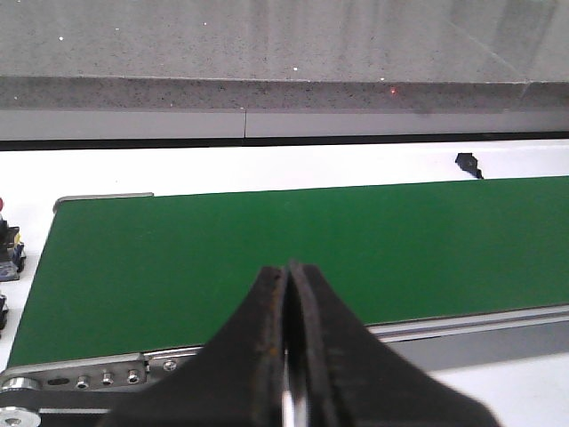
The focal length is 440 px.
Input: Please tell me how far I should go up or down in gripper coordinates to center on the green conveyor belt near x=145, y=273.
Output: 9.4 cm down.
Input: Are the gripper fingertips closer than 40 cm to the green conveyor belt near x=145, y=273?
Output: Yes.
